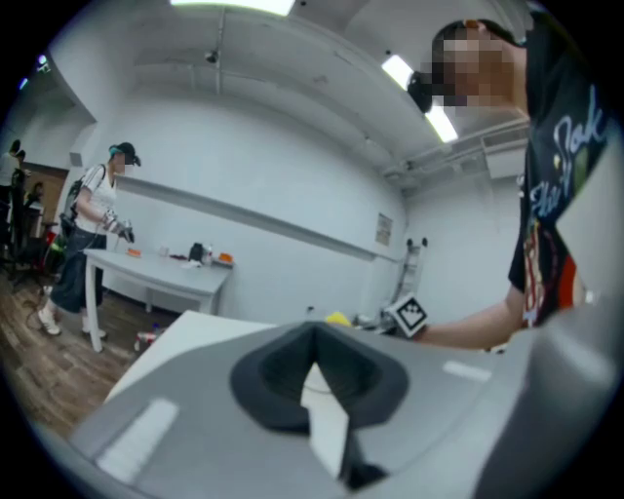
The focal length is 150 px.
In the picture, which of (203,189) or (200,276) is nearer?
(200,276)

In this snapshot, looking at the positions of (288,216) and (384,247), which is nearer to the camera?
(288,216)

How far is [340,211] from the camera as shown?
2180 millimetres

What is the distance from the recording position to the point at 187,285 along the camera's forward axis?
658 mm

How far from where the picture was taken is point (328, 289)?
2.207 meters

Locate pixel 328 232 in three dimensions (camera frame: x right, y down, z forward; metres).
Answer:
(0.211, -0.237, 2.092)

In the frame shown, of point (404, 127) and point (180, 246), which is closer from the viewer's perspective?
point (180, 246)

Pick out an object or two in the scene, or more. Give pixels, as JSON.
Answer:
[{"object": "cob", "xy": [336, 318]}]

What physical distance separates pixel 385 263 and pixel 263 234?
7.539 feet

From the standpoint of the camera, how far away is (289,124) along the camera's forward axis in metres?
1.767

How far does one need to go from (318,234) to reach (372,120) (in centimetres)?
200.7

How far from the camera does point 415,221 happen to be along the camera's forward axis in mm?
2718

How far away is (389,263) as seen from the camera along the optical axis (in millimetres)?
2770

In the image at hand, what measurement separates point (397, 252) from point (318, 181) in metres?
2.178

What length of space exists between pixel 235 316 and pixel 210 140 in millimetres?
2209

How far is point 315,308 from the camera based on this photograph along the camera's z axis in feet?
6.952

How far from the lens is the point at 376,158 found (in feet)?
7.568

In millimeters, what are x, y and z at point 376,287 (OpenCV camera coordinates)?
(1219, 736, 2652)
